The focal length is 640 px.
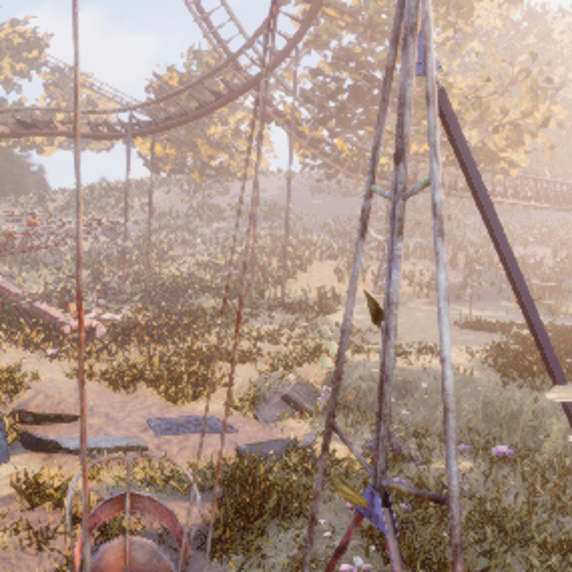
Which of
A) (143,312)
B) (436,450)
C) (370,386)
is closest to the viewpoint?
(436,450)

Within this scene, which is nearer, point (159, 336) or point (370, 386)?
point (370, 386)

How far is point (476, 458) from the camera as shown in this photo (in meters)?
11.6

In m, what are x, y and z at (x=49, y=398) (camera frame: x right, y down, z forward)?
(-5.16, 2.47, 14.02)

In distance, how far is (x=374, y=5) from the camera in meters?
32.3

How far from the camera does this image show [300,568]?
712 cm

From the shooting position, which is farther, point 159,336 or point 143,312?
point 143,312

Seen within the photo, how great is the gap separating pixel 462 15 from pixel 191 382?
90.9 ft

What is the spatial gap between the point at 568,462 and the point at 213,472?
6165 mm

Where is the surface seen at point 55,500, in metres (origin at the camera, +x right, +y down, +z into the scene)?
(-3.23, 3.02, 8.97)

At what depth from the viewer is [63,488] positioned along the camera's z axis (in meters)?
8.60

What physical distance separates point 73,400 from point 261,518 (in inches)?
289

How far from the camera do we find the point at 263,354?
20740 millimetres

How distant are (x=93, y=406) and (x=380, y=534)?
7.92 meters

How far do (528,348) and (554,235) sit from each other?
1516 inches

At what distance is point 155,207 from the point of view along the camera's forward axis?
2819 inches

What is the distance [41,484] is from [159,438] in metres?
3.30

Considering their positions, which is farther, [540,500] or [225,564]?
[540,500]

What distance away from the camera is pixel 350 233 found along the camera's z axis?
183 ft

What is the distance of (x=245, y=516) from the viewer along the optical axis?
8.62 meters

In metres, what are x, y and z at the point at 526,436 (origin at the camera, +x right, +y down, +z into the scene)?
(4.77, 2.99, 12.56)

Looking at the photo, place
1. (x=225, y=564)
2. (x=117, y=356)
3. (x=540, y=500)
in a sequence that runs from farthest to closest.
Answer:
(x=117, y=356)
(x=540, y=500)
(x=225, y=564)

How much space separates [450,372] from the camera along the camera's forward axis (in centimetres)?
427
